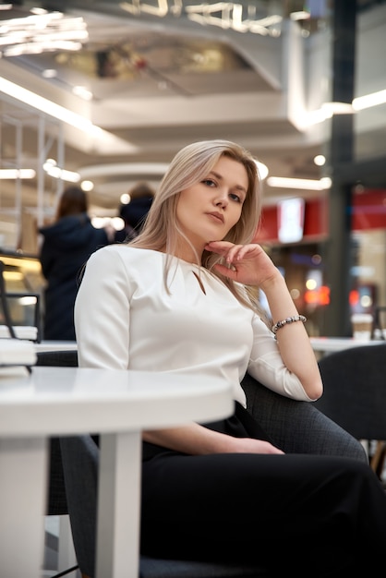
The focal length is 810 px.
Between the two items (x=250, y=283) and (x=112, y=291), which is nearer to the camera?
(x=112, y=291)

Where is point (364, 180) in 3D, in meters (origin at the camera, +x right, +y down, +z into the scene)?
(1.72, -1.09, 8.19)

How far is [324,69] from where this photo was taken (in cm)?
895

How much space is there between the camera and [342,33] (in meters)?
8.46

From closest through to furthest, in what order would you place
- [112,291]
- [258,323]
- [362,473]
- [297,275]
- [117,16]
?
[362,473] → [112,291] → [258,323] → [117,16] → [297,275]

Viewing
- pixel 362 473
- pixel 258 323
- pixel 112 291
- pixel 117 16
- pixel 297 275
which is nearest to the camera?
pixel 362 473

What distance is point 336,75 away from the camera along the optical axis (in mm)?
8477

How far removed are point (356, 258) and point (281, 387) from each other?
7026 mm

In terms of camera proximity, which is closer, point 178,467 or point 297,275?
point 178,467

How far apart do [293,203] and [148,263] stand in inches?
551

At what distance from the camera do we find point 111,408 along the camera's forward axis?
2.81 feet

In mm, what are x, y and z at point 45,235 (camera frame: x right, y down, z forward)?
(-821, -296, 4535)

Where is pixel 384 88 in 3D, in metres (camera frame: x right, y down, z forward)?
(1.87, -1.96, 7.95)

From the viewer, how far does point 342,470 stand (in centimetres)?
120

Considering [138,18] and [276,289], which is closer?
[276,289]

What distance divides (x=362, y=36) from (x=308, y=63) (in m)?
2.21

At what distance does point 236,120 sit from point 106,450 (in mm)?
9896

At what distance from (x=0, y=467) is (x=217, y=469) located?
1.37 feet

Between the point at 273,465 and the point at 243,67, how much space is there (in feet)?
27.4

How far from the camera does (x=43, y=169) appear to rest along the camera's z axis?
26.7ft

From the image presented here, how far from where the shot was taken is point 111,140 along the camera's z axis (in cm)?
1209

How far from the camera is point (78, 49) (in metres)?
8.26

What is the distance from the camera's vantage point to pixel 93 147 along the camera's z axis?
1198 cm
